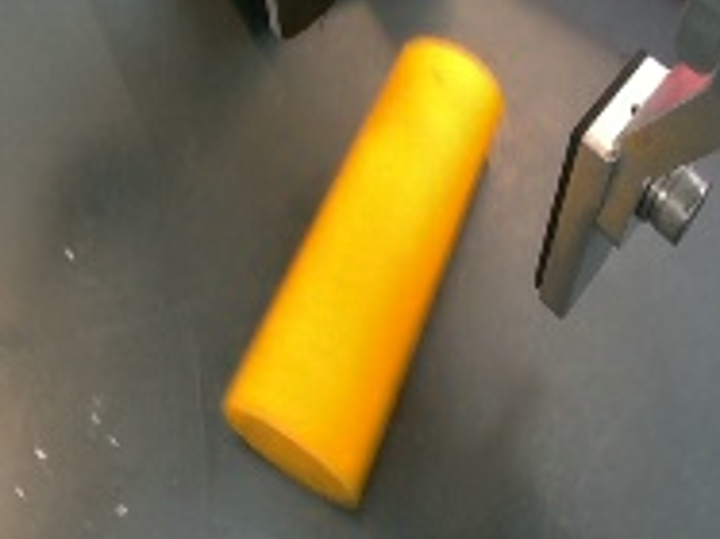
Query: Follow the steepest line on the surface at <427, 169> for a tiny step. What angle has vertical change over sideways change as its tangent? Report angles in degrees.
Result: Roughly 15 degrees
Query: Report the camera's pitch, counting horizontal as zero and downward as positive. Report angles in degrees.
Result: Roughly 59 degrees
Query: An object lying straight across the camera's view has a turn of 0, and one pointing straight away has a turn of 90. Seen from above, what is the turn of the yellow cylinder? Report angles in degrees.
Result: Roughly 63 degrees
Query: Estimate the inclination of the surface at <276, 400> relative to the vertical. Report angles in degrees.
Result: Roughly 81 degrees
